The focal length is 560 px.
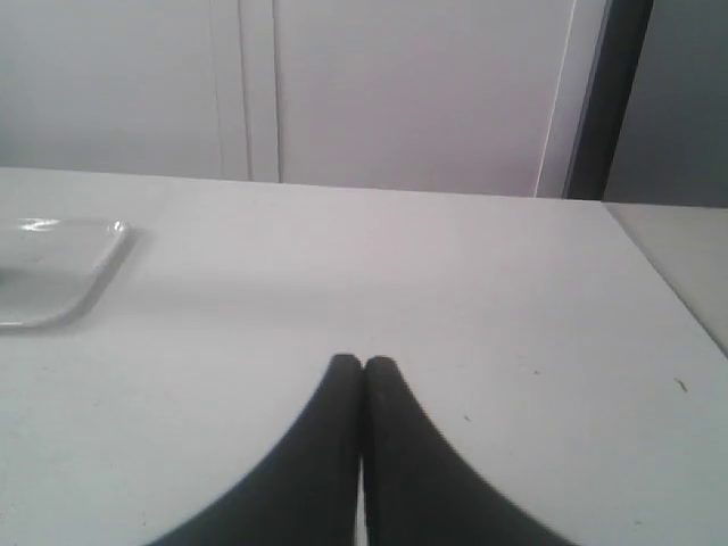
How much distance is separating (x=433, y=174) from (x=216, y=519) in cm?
115.4

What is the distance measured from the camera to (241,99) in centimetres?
110.7

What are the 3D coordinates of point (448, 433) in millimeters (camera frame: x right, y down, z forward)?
(56, 119, 364)

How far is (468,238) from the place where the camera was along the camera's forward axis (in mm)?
614

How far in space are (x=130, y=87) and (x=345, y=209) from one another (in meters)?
0.664

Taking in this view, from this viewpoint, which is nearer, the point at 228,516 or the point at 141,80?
the point at 228,516

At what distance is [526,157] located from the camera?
1166 mm

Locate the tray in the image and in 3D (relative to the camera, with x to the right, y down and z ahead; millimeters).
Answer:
(68,267), at (-277, 17, 535)

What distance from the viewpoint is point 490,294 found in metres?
0.513

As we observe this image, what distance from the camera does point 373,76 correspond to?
109.2 cm

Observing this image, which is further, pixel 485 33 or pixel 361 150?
pixel 361 150

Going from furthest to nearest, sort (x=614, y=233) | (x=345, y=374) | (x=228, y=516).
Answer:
1. (x=614, y=233)
2. (x=345, y=374)
3. (x=228, y=516)

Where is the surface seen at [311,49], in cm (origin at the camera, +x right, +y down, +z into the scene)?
(-9.6, -38.1, 107.0)

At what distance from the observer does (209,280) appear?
1.721ft

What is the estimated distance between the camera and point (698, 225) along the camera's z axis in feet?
2.175

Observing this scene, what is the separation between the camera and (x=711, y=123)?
38.13 inches

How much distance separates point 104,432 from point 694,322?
0.469 m

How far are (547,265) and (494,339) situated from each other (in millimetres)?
146
